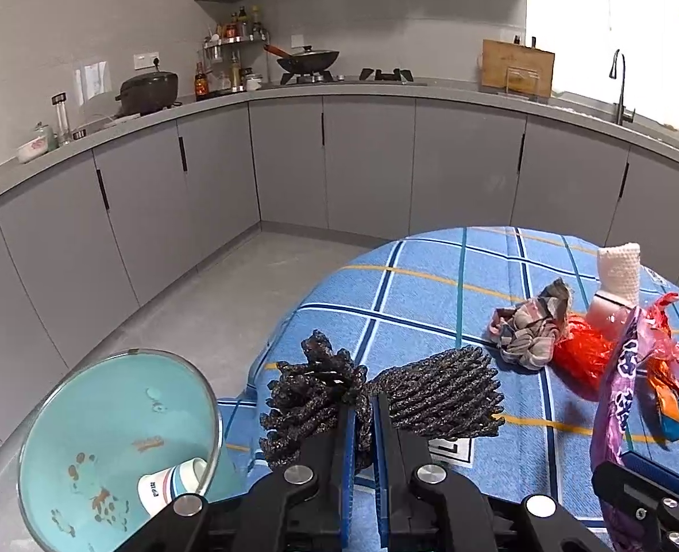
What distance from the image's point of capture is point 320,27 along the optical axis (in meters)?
1.721

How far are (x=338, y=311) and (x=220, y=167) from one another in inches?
56.09

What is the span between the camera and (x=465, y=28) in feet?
4.674

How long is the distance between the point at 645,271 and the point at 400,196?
1.177 meters

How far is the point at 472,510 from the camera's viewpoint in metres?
0.058

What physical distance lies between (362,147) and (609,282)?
132.5 cm

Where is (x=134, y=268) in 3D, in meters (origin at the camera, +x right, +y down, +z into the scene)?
(-0.792, -0.051, 1.208)

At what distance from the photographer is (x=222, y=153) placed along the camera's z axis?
1.505 metres

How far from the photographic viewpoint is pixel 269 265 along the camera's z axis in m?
1.648

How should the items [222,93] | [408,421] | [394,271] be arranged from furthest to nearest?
[222,93] → [394,271] → [408,421]

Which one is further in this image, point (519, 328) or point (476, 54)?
point (476, 54)

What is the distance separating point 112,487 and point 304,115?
1531 millimetres

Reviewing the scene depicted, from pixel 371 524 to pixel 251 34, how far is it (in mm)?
2357

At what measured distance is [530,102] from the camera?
1049 mm

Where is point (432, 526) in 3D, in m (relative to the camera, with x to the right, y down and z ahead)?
(0.019, 0.052, 0.059)

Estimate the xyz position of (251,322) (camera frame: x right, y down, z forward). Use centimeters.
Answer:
(-33.5, 17.0, 131.1)

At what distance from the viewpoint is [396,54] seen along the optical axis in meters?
1.652

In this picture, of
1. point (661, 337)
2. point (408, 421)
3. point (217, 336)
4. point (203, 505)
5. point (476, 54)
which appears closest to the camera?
point (203, 505)

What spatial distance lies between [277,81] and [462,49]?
1052mm

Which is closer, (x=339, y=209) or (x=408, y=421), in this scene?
(x=408, y=421)

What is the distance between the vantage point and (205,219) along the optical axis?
4.998ft

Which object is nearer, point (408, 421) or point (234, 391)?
point (408, 421)

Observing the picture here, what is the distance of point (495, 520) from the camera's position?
6.0 cm
